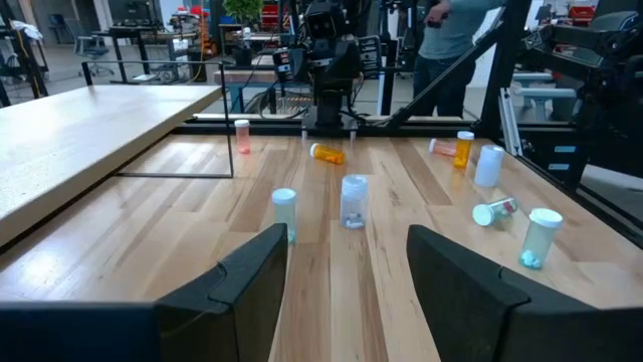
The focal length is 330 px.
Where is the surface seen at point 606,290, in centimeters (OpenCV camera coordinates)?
(28.2, 10.6, 32.0)

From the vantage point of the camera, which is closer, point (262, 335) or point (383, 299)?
point (262, 335)

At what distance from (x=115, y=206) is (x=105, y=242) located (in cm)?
9.3

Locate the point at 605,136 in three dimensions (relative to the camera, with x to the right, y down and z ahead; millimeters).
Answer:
(641, -108, 732)

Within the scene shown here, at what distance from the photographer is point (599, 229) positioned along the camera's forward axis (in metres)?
0.41

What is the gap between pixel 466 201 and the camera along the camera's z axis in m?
0.48

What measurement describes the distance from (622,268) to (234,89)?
1.68 meters

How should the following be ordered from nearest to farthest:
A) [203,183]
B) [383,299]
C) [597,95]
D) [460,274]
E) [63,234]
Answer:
[460,274] < [383,299] < [63,234] < [203,183] < [597,95]

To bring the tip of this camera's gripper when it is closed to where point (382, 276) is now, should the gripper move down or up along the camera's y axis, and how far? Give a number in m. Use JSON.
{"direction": "down", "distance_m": 0.077}

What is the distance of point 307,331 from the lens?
278 mm

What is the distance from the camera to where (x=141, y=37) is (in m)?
4.81

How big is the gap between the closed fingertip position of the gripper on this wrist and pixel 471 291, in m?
0.04

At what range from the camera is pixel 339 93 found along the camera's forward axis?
2.306ft

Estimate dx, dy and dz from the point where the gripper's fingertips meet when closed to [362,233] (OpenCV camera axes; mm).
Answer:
(38, 43, 295)

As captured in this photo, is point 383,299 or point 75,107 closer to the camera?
point 383,299

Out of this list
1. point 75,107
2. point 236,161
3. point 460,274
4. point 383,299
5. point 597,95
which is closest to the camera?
point 460,274

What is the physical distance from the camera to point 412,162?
0.61 m

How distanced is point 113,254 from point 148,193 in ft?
0.49

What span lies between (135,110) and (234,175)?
220 millimetres

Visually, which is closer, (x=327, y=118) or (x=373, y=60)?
(x=373, y=60)

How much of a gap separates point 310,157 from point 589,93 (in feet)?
2.12

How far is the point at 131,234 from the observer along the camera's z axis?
1.294 ft

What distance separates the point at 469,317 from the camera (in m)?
0.07

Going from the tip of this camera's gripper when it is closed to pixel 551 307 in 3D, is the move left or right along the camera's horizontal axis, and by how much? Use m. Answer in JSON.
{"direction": "right", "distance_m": 0.031}

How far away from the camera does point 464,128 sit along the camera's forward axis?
2.440 feet

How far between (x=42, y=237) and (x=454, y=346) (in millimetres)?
485

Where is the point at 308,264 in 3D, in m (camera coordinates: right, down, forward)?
(-0.016, 0.088, 0.352)
